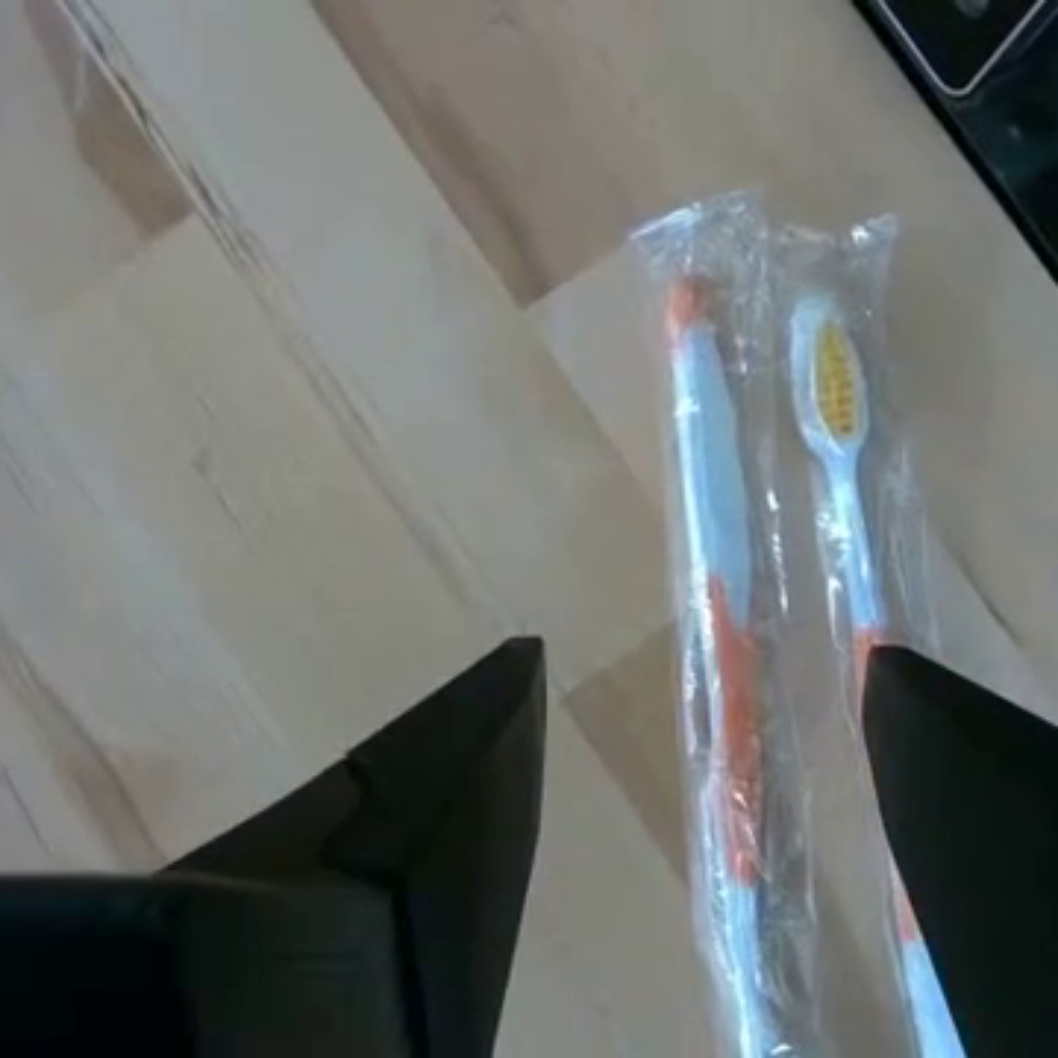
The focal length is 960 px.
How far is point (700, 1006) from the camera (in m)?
0.191
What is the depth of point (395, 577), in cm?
19.5
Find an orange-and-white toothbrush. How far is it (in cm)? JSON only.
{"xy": [824, 357], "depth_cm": 18.3}
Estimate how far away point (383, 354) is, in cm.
19.8
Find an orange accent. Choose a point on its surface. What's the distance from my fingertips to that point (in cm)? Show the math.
Where the fingertips would meet: at (711, 703), depth: about 11.0 cm
Orange accent: at (739, 747), depth: about 19.3 cm
Forward = object depth - fingertip depth = 19.3 - 11.0 = 8.3 cm
Right of the fingertips: about 1.3 cm
Down from the fingertips: about 2.4 cm
Distance = sqrt(forward^2 + right^2 + down^2) = sqrt(8.3^2 + 1.3^2 + 2.4^2) = 8.7 cm
